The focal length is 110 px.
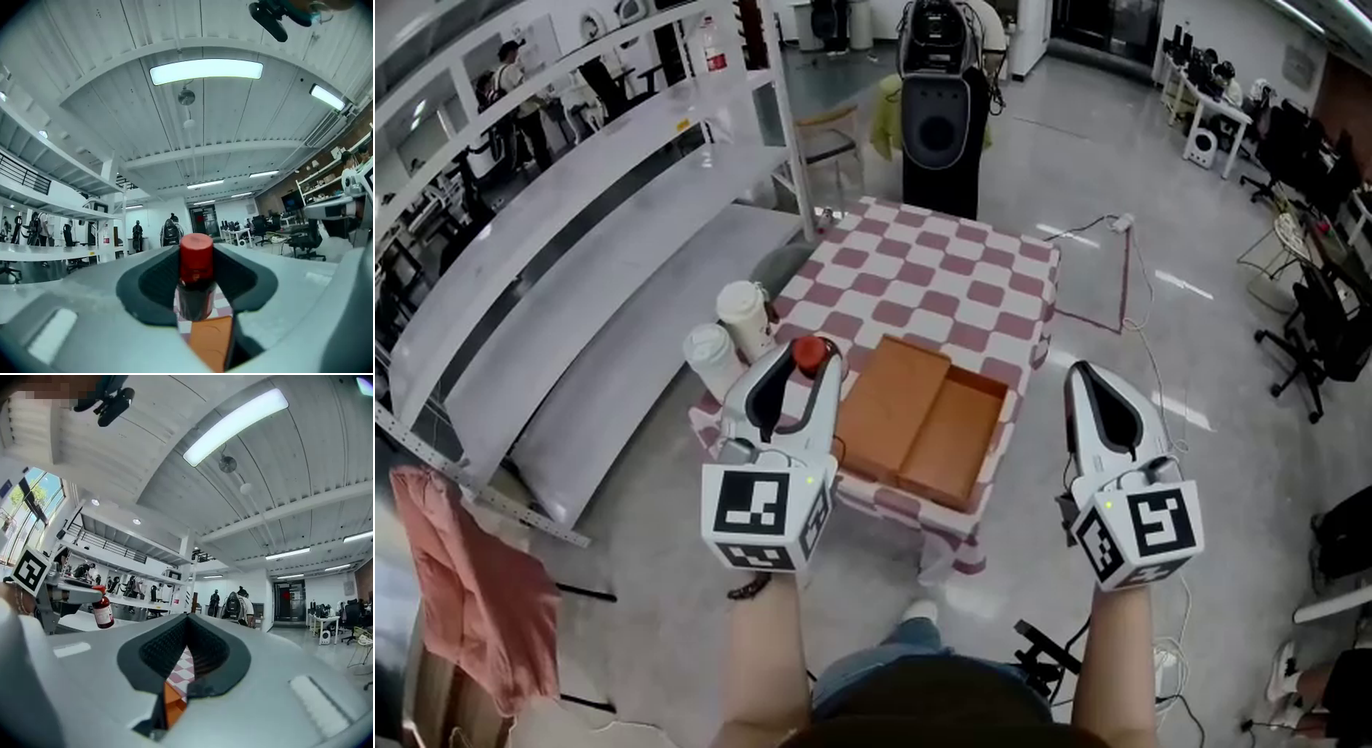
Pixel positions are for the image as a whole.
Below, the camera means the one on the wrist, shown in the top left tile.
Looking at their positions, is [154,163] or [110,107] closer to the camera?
[110,107]

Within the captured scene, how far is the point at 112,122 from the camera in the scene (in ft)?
4.865

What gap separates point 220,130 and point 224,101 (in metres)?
0.594

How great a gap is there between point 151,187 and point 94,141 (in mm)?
2481

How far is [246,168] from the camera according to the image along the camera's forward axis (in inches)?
137.34

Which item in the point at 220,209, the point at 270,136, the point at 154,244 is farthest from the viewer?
the point at 220,209

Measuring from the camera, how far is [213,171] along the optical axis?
348.2 cm

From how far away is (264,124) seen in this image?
179.0 centimetres

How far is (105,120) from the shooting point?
1.423 meters

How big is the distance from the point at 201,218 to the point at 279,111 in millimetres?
4959

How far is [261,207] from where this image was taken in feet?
15.049

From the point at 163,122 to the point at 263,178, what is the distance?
4527mm

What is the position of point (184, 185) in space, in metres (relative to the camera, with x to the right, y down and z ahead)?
(-0.070, -0.013, 4.193)

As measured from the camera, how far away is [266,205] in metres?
4.306

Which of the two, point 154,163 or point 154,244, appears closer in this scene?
point 154,163

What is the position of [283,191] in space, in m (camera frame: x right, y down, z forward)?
(3.945, 0.169, 3.552)

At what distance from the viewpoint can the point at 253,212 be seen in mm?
4570
